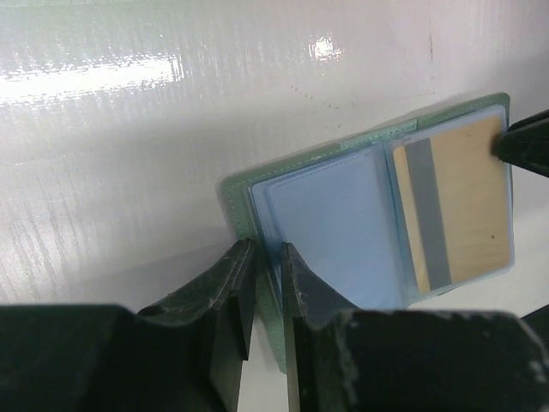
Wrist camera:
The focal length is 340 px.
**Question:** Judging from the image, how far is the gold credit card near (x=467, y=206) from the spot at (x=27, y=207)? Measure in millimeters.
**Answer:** 202

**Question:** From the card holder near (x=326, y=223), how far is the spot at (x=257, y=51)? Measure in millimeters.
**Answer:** 81

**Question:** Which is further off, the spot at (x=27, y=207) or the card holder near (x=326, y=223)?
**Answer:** card holder near (x=326, y=223)

